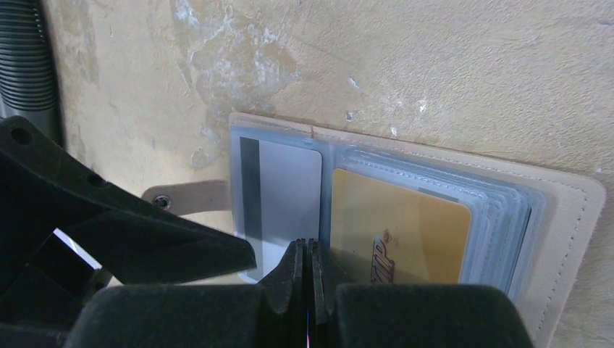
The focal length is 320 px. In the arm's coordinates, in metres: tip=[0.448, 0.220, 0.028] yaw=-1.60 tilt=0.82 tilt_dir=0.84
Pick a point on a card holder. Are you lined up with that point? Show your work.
Card holder: pixel (536, 201)
Where the gripper would land, going straight down: (313, 231)
Offset right in the image ≈ 0.082 m
Offset up in the image ≈ 0.036 m
Image right, in the arm's axes = (cos(yaw), sin(yaw)) = (cos(-1.60), sin(-1.60)) = (-0.029, -1.000)
Image up, in the arm's axes = (-sin(yaw), cos(yaw)) = (1.000, -0.029)
Move = offset right × image right + offset up × image up = 0.082 × (-0.029, -1.000) + 0.036 × (1.000, -0.029) = (0.034, -0.083) m
Goal = tip + move = (0.448, 0.220) + (0.034, -0.083) = (0.482, 0.137) m
Length of the move = √(0.034² + (-0.083)²) = 0.090 m
Lined up (within 0.02 m)? 0.090 ≥ 0.02, so no
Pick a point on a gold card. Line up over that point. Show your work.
Gold card: pixel (400, 228)
Where the gripper would land, going straight down: (313, 231)
Offset right in the image ≈ 0.046 m
Offset up in the image ≈ 0.020 m
Image right, in the arm's axes = (cos(yaw), sin(yaw)) = (cos(-1.60), sin(-1.60)) = (-0.029, -1.000)
Image up, in the arm's axes = (-sin(yaw), cos(yaw)) = (1.000, -0.029)
Move = offset right × image right + offset up × image up = 0.046 × (-0.029, -1.000) + 0.020 × (1.000, -0.029) = (0.019, -0.047) m
Goal = tip + move = (0.448, 0.220) + (0.019, -0.047) = (0.467, 0.173) m
Length of the move = √(0.019² + (-0.047)²) = 0.051 m
Lined up already (within 0.02 m)? 0.051 ≥ 0.02, so no
